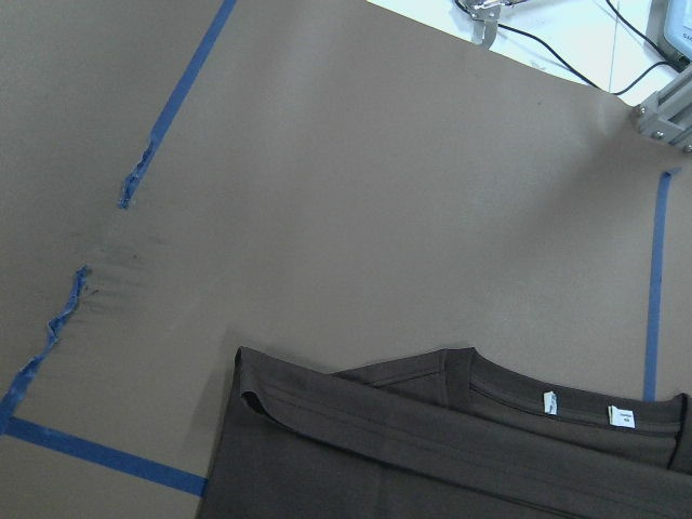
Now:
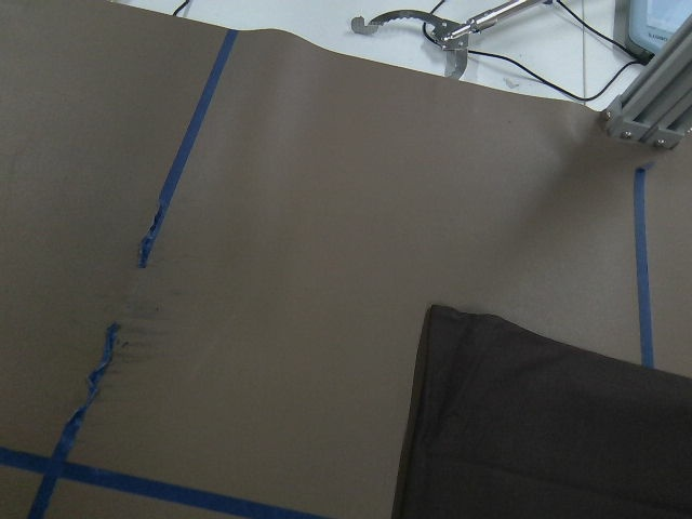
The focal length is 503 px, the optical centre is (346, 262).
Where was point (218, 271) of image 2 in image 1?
[208, 224]
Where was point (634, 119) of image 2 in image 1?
[669, 119]
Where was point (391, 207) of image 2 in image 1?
[405, 178]
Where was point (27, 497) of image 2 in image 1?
out of view
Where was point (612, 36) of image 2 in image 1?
[645, 31]
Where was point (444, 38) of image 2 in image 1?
[475, 6]
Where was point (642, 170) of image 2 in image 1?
[668, 174]
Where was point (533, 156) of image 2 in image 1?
[559, 144]
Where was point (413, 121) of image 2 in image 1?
[438, 88]
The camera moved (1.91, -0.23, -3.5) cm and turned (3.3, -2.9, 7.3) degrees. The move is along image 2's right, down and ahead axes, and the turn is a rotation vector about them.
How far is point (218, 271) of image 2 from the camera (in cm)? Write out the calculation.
In image 1: (208, 224)
Lens distortion: small
With the camera's turn undone = (208, 224) rotated by (-3.3, 2.9, -7.3) degrees = (233, 269)
Disparity in x = 233 - 218 = 15 px
Pixels from centre = 233 - 346 = -113 px
Depth = (focal length · move right - pixels from centre · move ahead) / disparity = (503 · 1.91 - (-113) · (-3.5)) / 15 = (960.73 - 395.5) / 15 = 565.23 / 15 = 37.7 cm
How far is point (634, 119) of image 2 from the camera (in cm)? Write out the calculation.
In image 1: (669, 119)
Lens distortion: small
With the camera's turn undone = (669, 119) rotated by (-3.3, 2.9, -7.3) degrees = (680, 104)
Disparity in x = 680 - 634 = 46 px
Pixels from centre = 680 - 346 = 334 px
Depth = (focal length · move right - pixels from centre · move ahead) / disparity = (503 · 1.91 - 334 · (-3.5)) / 46 = (960.73 - (-1169)) / 46 = 2129.73 / 46 = 46.3 cm
